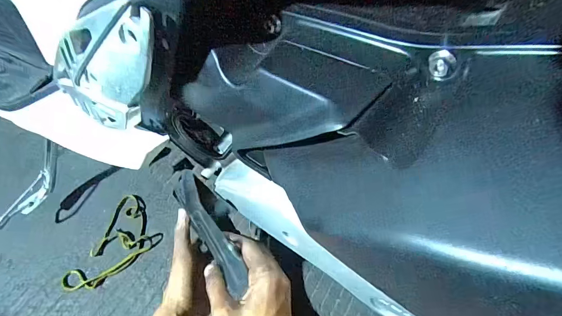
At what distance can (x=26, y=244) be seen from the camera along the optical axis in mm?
620

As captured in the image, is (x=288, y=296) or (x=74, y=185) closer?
(x=288, y=296)

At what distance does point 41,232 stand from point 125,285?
0.21m

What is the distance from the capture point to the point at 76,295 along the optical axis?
0.57 meters

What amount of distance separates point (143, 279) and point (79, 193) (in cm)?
24.7

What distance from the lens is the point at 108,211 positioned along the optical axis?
0.66 m

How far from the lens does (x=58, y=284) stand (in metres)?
0.59

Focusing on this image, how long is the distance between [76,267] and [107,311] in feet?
0.36

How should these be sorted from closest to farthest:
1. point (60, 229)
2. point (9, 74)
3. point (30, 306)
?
point (9, 74), point (30, 306), point (60, 229)

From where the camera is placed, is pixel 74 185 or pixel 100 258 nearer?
pixel 100 258

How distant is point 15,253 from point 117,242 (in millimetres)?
188

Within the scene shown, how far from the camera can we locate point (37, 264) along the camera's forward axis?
0.61 metres

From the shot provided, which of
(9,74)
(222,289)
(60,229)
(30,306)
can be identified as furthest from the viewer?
(60,229)

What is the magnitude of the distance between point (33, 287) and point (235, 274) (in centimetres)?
49.4

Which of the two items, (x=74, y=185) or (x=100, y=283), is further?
(x=74, y=185)

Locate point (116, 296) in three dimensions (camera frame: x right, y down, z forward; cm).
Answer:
(-29.0, 24.4, 57.3)

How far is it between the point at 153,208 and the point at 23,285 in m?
0.25

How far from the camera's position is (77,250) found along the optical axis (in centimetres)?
62.2

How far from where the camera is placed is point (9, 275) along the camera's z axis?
0.60 metres

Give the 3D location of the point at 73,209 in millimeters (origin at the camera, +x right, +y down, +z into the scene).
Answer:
(-428, 105, 672)

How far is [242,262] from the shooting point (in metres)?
0.32

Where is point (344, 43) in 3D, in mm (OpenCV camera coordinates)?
(32, -59, 167)

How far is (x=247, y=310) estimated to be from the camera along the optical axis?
0.956 feet
